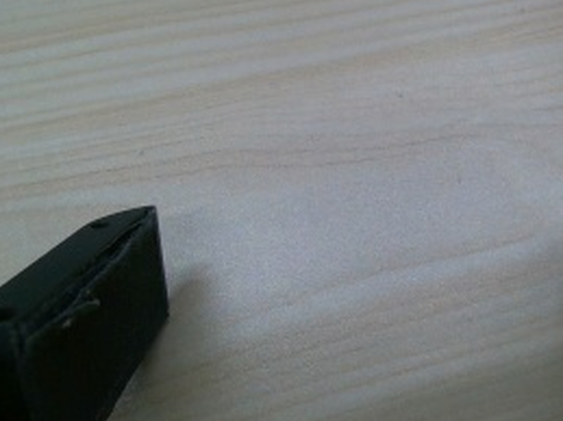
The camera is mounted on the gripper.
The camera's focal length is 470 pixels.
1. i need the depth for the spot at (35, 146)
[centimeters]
13.3 centimetres
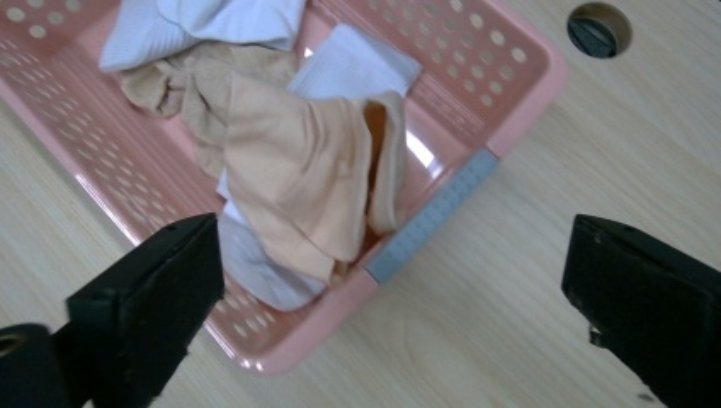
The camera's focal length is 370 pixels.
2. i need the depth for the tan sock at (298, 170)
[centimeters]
20.8 centimetres
